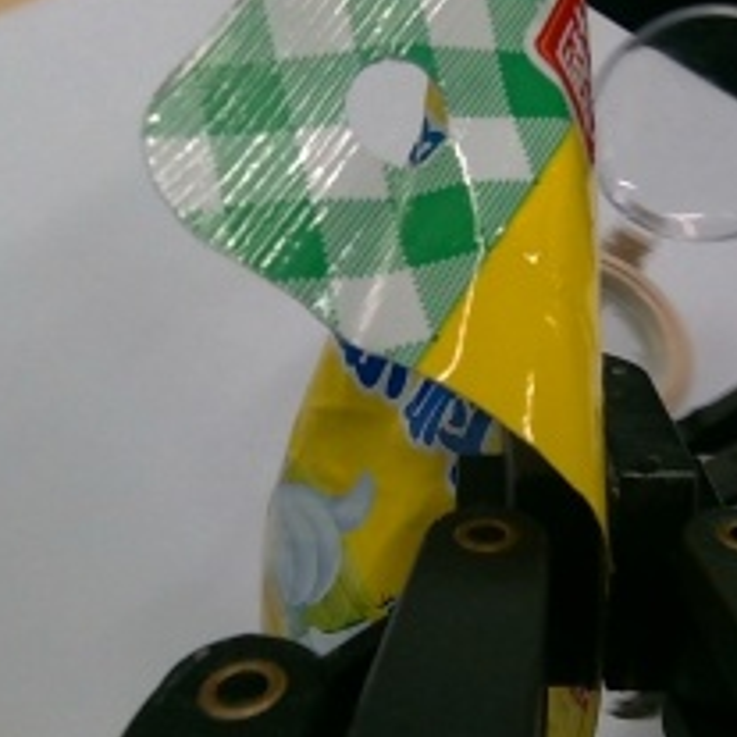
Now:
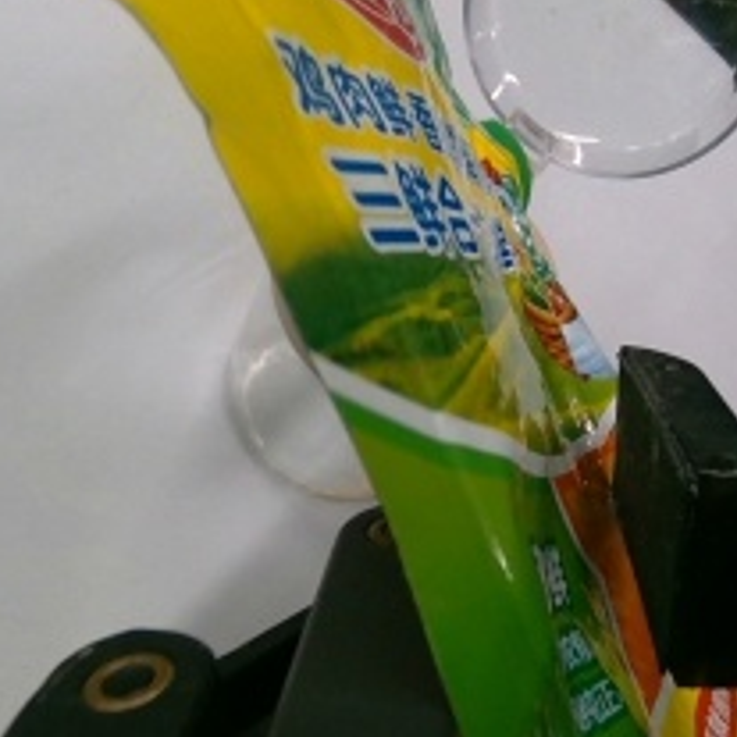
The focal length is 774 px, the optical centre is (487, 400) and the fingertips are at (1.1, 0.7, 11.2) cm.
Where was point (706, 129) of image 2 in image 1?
out of view
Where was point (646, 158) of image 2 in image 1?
out of view
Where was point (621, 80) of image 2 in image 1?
[710, 165]
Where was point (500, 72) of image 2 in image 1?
[617, 181]
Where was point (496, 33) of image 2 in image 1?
[612, 154]
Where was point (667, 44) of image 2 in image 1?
out of view
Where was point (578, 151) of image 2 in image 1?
[685, 225]
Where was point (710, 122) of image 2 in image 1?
out of view
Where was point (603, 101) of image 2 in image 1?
[697, 184]
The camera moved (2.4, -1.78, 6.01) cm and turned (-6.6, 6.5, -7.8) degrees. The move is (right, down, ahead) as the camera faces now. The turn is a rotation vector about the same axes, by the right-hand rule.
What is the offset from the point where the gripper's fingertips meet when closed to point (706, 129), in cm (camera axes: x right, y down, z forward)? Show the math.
In image 1: out of view, so can't triangulate
Estimated depth ≈ 20.1 cm
Right of the camera = (x - centre x) × depth / focal length = (706 - 487) × 20.1 / 774 = 5.7 cm
Down from the camera = (y - centre y) × depth / focal length = (129 - 400) × 20.1 / 774 = -7.0 cm
Offset = (right, down, depth) - fingertips = (5.7, -7.0, 20.1) - (1.1, 0.7, 11.2) = (4.6, -7.7, 8.9) cm
Between the fingers? no
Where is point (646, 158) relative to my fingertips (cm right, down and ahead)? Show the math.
In image 1: out of view, so can't triangulate
Estimated depth ≈ 21.0 cm
Right of the camera = (x - centre x) × depth / focal length = (646 - 487) × 21.0 / 774 = 4.3 cm
Down from the camera = (y - centre y) × depth / focal length = (158 - 400) × 21.0 / 774 = -6.6 cm
Offset = (right, down, depth) - fingertips = (4.3, -6.6, 21.0) - (1.1, 0.7, 11.2) = (3.2, -7.3, 9.8) cm
Between the fingers? no
